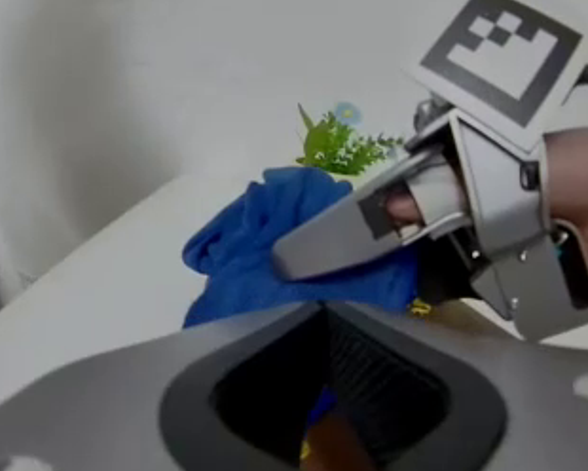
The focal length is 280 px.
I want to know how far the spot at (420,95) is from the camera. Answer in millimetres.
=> 418 millimetres
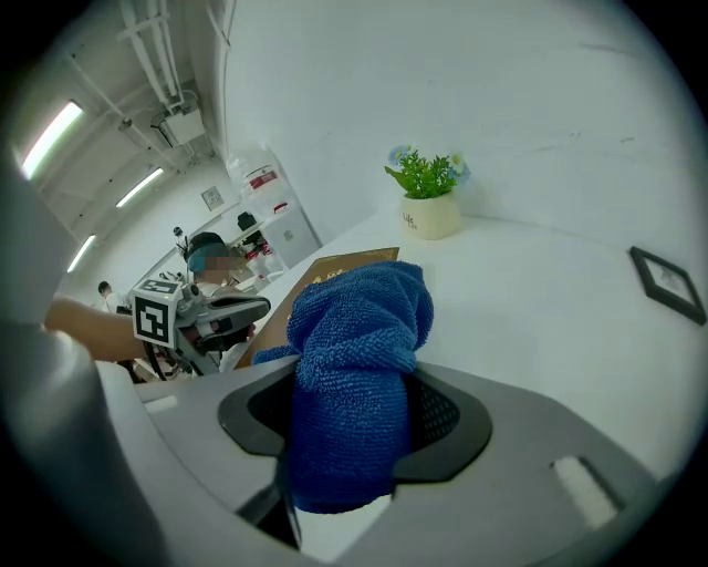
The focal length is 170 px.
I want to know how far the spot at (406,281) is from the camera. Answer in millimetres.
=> 101 millimetres
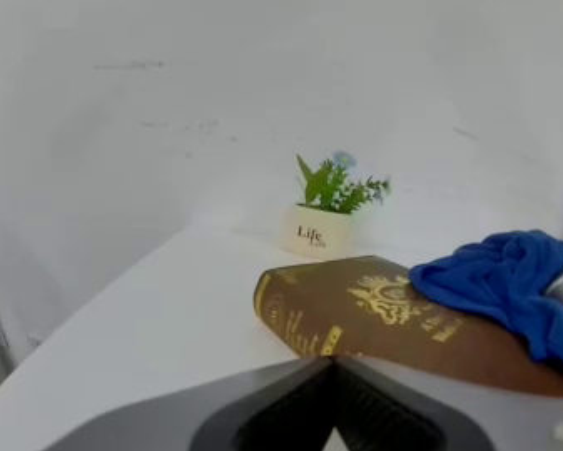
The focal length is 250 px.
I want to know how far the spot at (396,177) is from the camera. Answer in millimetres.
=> 499 millimetres
